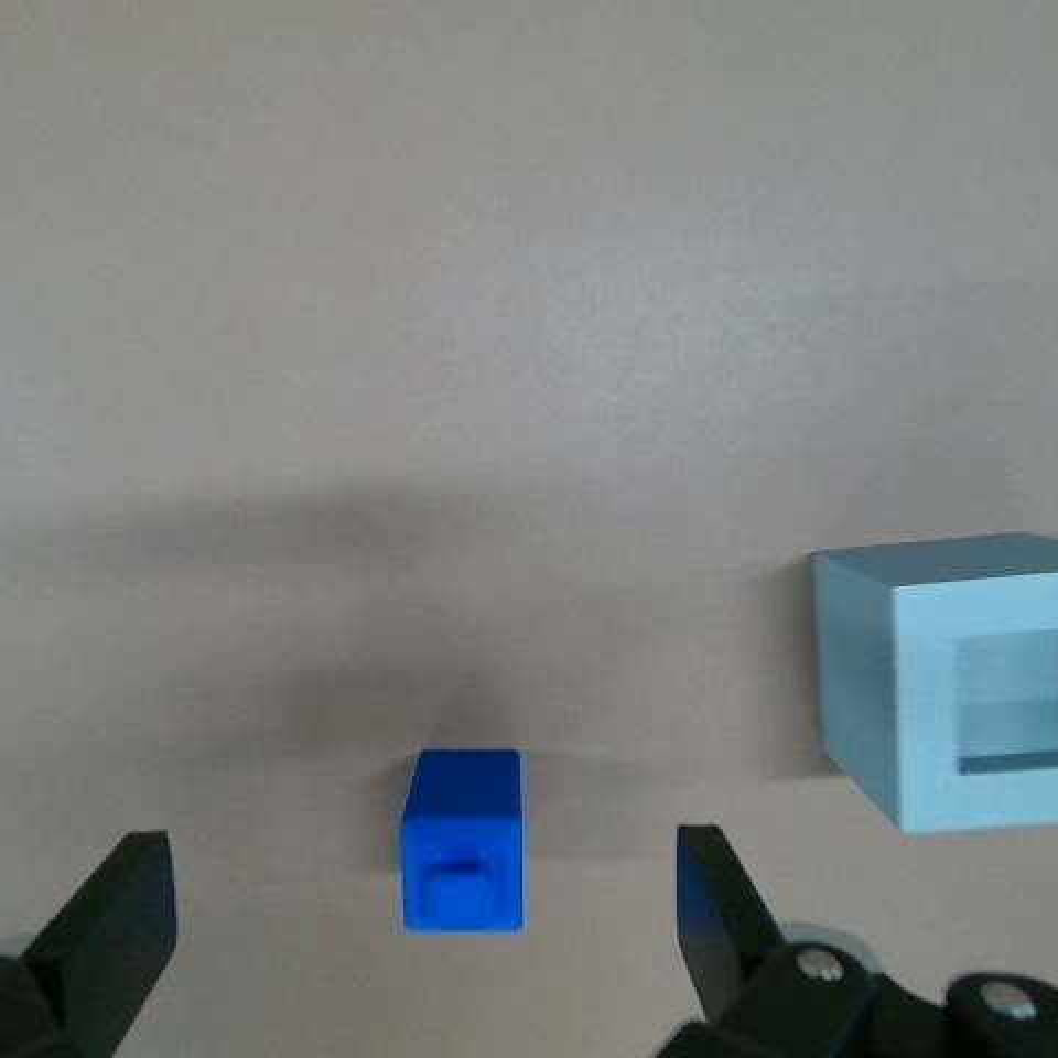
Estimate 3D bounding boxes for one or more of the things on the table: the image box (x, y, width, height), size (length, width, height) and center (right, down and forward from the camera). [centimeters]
1. blue block: [401, 749, 124, 183]; [4.5, 4.4, 7.3]; [-2.5, 12.0, 34.0] cm

